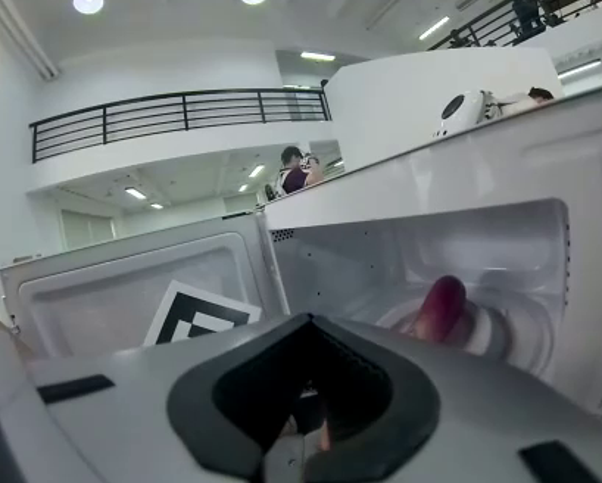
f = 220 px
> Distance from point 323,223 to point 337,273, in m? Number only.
0.197
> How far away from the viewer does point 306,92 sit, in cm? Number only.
421.0
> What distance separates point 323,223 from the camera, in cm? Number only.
17.6
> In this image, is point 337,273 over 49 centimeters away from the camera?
nope
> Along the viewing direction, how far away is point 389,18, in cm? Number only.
375.3
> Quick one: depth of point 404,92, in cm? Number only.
263.7
